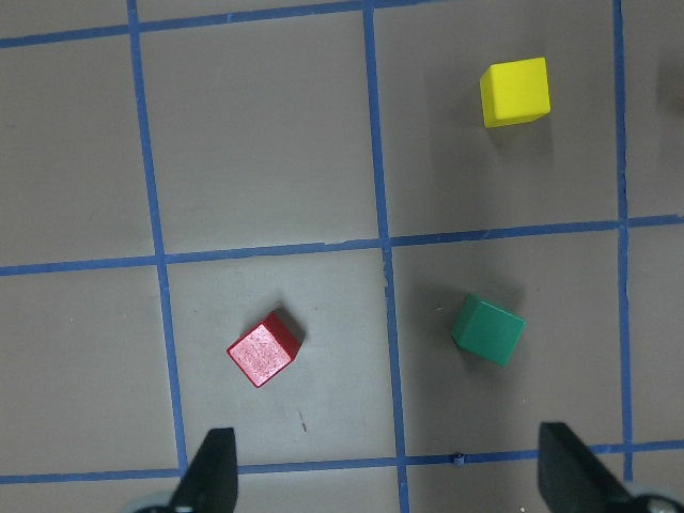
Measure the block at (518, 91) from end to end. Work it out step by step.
Actual size ≈ 5.9 cm
Opposite edges: (481, 97), (547, 88)
Size in pixels = √((547 - 481)² + (97 - 88)²) = 67 px
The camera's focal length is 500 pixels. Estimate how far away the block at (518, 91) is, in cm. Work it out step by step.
Depth = focal length · actual size / size in pixels = 500 · 5.9 / 67 = 44.0 cm
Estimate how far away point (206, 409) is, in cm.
54.1
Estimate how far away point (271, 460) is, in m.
0.544
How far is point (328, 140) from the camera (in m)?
0.507
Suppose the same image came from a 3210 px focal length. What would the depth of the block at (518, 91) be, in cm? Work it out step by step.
Depth = focal length · actual size / size in pixels = 3210 · 5.9 / 67 = 282.7 cm
